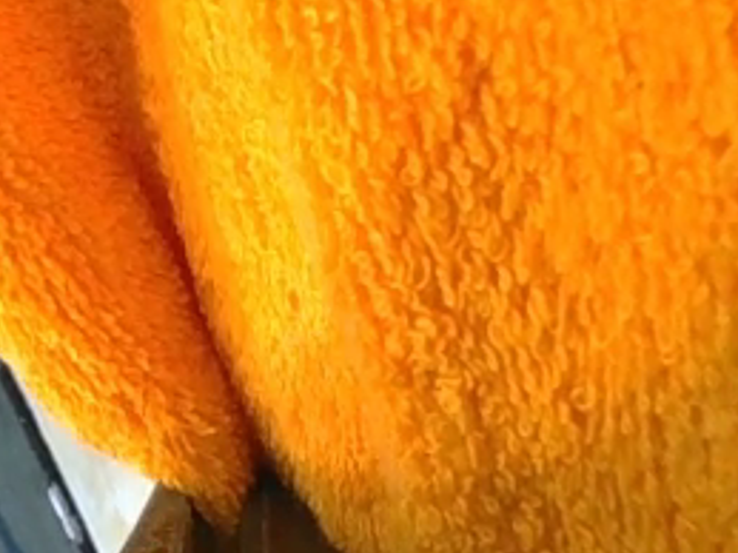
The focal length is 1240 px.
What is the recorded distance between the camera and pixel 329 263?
0.105 meters

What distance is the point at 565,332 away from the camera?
0.296ft

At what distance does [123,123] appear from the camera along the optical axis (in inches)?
5.19

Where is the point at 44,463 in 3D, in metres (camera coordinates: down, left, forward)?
(0.044, 0.077, 0.285)

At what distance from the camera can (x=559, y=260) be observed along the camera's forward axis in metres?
0.090

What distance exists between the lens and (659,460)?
8.7 centimetres

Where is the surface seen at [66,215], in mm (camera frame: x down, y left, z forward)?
(-6, 32, 127)

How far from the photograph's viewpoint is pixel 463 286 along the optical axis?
97mm

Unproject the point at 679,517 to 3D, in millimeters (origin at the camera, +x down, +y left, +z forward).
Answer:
(17, -21, 86)

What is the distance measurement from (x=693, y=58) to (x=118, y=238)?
0.071 metres

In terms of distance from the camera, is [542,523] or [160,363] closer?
[542,523]

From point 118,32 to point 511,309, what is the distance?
58 millimetres

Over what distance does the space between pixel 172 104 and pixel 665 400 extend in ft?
0.203

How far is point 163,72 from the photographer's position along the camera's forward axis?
4.88 inches

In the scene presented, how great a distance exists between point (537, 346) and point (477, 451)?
0.012 m

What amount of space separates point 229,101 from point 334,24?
0.019 metres

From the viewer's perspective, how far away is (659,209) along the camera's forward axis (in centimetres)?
8.1

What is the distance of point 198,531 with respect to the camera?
0.391ft
